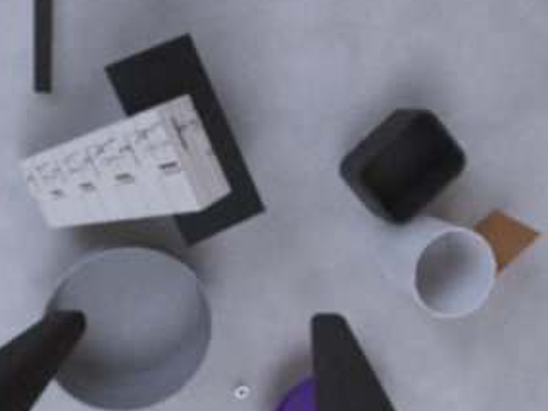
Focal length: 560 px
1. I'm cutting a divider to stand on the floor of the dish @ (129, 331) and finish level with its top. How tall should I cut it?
4.8 centimeters
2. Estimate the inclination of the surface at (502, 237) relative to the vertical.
15 deg
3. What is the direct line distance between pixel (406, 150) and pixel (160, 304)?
26.2 centimeters
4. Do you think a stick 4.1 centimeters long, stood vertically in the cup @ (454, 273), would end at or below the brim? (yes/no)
Yes
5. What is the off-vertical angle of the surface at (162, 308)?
90 deg
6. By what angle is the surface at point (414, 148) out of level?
0 deg
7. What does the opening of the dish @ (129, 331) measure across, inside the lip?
12.9 centimeters
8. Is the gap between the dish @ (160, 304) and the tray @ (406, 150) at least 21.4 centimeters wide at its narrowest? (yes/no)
No
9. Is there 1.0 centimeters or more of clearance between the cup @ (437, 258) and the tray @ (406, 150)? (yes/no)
No
